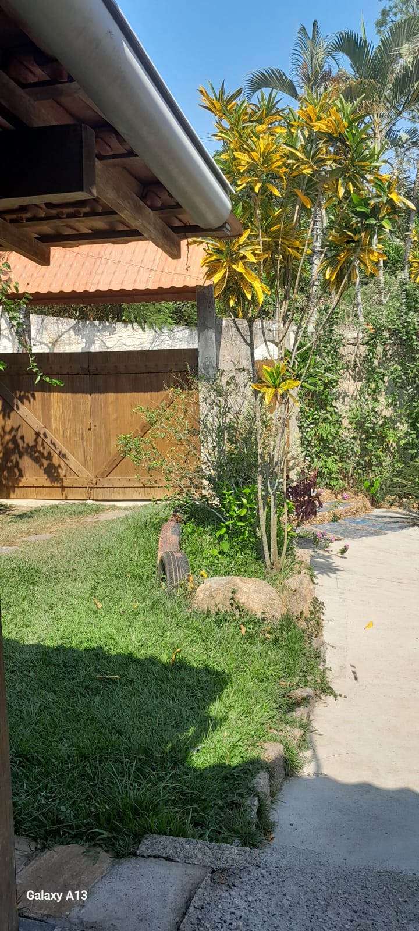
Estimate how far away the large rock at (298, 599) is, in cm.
493.4
